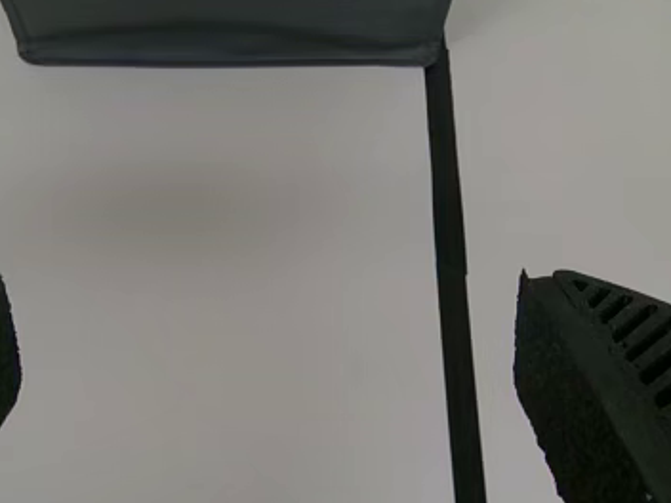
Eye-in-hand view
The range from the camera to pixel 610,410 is 0.084 meters.
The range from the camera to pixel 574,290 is 0.107 meters.
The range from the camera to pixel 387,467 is 0.420 meters.
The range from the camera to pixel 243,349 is 0.443 meters.
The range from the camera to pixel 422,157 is 0.507 meters.
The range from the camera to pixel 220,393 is 0.432 meters.
